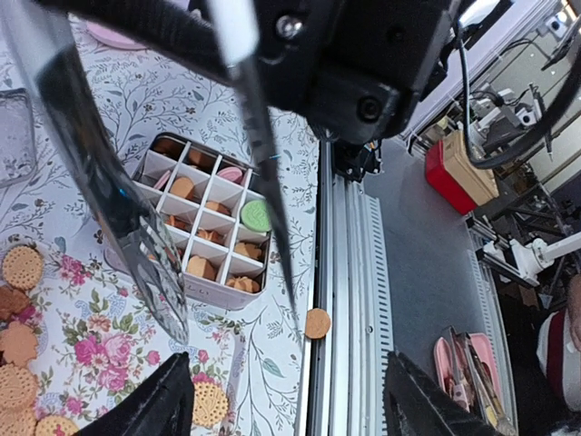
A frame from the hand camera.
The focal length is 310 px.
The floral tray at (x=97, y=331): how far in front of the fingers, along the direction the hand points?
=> Around 12 centimetres.
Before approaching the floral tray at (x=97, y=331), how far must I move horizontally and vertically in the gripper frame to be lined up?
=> 19 centimetres to the left, then 13 centimetres down.
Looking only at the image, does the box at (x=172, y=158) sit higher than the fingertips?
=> Yes.
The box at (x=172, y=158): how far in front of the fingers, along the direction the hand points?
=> Around 33 centimetres.
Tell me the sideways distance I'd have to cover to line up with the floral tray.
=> 19 centimetres to the left.
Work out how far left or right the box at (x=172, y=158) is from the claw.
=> 16 centimetres to the left.
